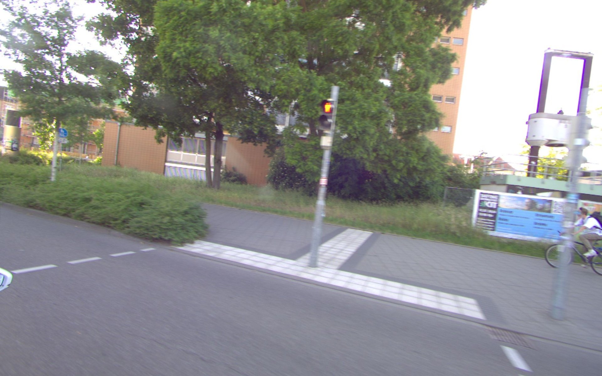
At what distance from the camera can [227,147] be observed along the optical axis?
28.4 metres

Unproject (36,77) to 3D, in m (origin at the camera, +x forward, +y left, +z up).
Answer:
(8.51, 7.32, 3.15)

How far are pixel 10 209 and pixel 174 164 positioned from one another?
21217 mm

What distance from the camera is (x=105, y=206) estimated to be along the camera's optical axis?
23.5 feet

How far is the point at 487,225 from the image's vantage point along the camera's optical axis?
12696mm

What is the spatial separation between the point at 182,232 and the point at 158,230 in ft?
1.93

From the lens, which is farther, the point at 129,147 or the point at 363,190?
the point at 129,147

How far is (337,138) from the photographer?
40.5 feet

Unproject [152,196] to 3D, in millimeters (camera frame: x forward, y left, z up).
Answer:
(7762, 3766, 6)

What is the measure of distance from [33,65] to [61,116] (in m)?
1.33

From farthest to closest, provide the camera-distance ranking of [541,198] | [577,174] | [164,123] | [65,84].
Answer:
[164,123] > [541,198] > [65,84] > [577,174]

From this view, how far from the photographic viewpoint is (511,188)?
43.8ft

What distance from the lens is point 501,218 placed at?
12.5 m

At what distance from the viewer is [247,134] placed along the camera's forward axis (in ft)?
45.8

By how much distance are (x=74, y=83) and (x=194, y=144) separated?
66.2 feet

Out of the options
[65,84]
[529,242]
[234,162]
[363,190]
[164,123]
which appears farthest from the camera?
[234,162]

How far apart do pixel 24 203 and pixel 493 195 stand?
52.4ft

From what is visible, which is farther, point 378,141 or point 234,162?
point 234,162

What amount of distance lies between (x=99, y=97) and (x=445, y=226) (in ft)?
41.7

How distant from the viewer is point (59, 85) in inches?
363

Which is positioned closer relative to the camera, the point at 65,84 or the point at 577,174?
the point at 577,174

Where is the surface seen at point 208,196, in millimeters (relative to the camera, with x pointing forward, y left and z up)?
(15517, 4730, -14)

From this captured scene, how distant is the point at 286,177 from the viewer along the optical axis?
2502 cm
